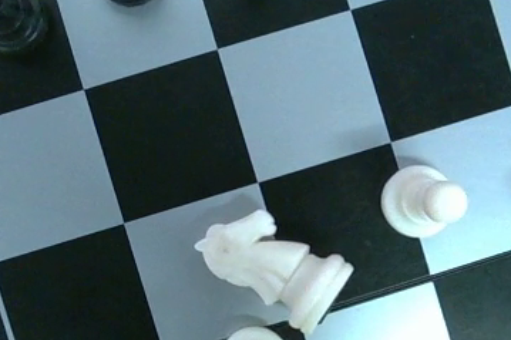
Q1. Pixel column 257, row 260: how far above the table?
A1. 1.7 cm

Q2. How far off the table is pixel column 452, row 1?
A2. 0.0 cm

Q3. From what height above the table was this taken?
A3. 13.4 cm

